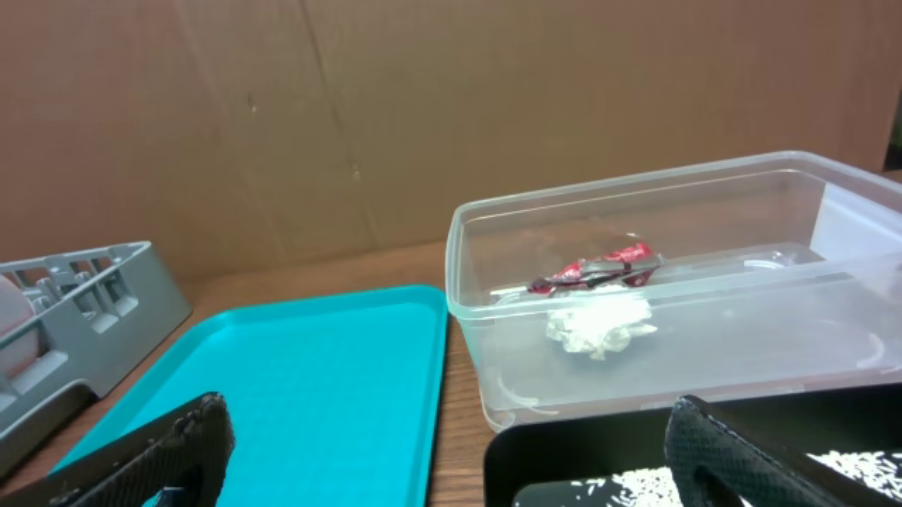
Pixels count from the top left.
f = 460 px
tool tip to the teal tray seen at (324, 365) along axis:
28 centimeters
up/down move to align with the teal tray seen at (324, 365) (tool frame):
down by 21 centimeters
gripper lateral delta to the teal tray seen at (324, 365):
left by 12 centimeters
